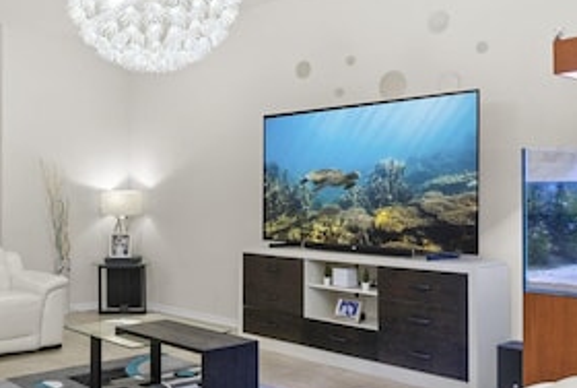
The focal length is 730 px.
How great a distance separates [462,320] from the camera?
4614mm

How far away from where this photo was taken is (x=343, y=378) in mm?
5028

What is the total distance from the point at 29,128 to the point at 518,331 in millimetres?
4609

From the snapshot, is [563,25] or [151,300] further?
[151,300]

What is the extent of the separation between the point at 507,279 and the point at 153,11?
109 inches

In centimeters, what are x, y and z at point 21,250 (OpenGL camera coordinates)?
(-258, -55, -678)

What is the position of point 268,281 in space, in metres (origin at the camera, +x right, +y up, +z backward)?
(-0.17, -0.67, -5.70)

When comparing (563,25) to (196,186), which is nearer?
(563,25)

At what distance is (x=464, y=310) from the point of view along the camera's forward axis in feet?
15.1

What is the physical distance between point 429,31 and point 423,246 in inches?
58.3

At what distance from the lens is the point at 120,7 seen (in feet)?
11.6

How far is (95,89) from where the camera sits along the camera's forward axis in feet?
24.2

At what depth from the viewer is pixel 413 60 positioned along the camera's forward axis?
5378mm

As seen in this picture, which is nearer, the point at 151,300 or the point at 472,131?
the point at 472,131

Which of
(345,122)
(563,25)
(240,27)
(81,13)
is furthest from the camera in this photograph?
(240,27)

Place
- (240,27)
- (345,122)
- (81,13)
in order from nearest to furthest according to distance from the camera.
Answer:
1. (81,13)
2. (345,122)
3. (240,27)

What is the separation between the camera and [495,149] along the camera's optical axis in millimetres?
4995

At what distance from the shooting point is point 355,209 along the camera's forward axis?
5472 mm

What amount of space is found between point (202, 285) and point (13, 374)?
245cm

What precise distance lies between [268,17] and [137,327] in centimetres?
316

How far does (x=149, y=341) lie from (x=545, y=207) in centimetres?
220

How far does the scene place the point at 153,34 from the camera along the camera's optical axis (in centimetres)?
365

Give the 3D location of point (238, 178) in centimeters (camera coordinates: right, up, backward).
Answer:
(-47, 14, -661)
